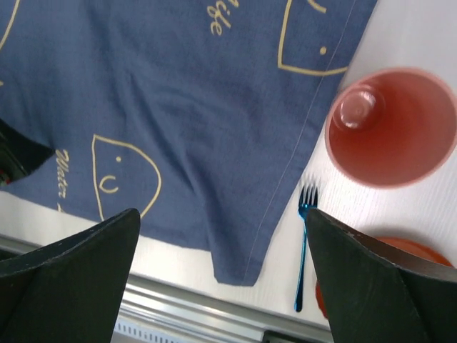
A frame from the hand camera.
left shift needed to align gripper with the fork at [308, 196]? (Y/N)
N.

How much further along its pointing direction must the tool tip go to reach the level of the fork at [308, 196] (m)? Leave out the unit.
0.13

